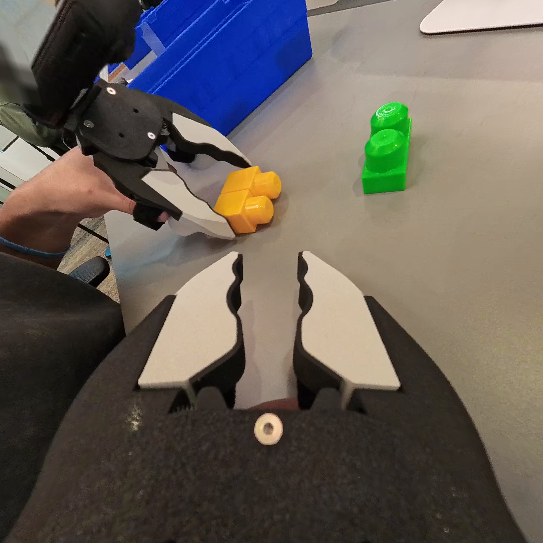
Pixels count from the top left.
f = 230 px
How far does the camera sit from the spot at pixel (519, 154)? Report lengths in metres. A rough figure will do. Seen from the camera, the spot at pixel (519, 154) lies at a depth of 0.16 m.
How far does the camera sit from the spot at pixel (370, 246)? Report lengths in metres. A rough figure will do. Seen from the camera, the spot at pixel (370, 246) lies at a depth of 0.18 m.
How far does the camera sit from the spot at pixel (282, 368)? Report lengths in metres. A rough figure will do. Seen from the camera, the spot at pixel (282, 368) lies at a depth of 0.16 m.
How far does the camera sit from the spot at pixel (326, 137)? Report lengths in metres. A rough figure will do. Seen from the camera, the spot at pixel (326, 137) lies at a depth of 0.26 m.
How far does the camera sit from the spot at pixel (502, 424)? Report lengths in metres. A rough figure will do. Seen from the camera, the spot at pixel (502, 424) lies at a depth of 0.11 m.
